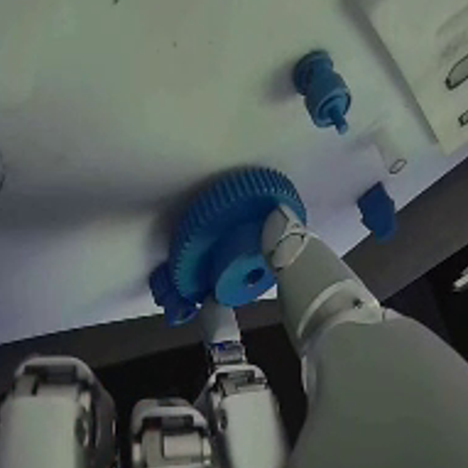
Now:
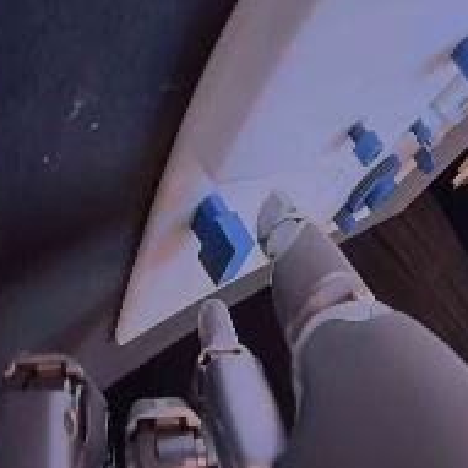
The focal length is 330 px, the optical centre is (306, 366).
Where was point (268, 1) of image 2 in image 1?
out of view
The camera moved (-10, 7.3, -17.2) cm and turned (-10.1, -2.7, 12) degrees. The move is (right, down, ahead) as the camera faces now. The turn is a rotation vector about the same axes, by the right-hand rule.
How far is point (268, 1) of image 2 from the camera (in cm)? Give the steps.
Match in image 1: out of view, so can't triangulate
Depth by eye ≈ 6.2 cm
